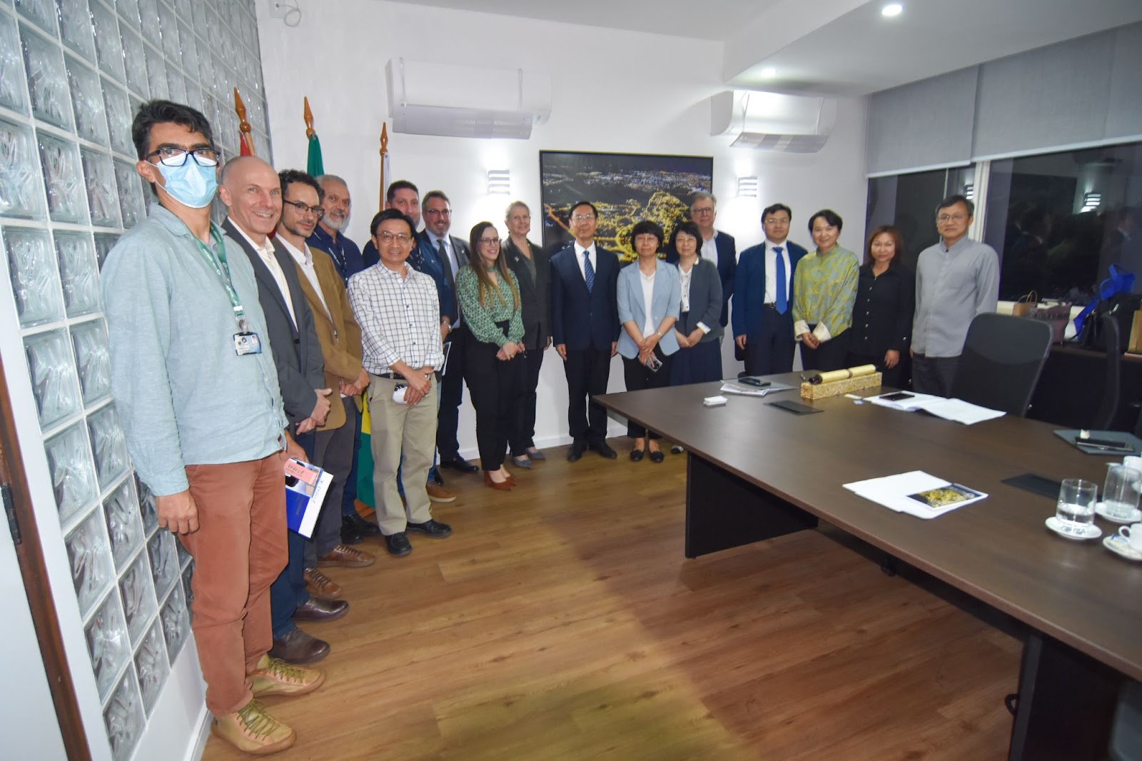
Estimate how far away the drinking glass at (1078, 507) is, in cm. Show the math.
Endpoints: (1076, 478), (1076, 529)
Real span ≈ 11.8 cm
Span in the image = 529 − 478 = 51 px
Focal length ≈ 580 px
Depth = focal length × real span ÷ span in the image = 580 × 11.8 ÷ 51 = 134.2 cm
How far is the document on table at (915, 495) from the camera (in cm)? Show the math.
Endpoints: (843, 486), (987, 495)
Real span ≈ 38.4 cm
Span in the image = √((987 − 843)² + (495 − 486)²) = 144 px
Depth = focal length × real span ÷ span in the image = 580 × 38.4 ÷ 144 = 154.7 cm
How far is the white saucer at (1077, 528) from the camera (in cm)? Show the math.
Endpoints: (1044, 524), (1102, 535)
Real span ≈ 13.2 cm
Span in the image = √((1102 − 1044)² + (535 − 524)²) = 59 px
Depth = focal length × real span ÷ span in the image = 580 × 13.2 ÷ 59 = 129.8 cm
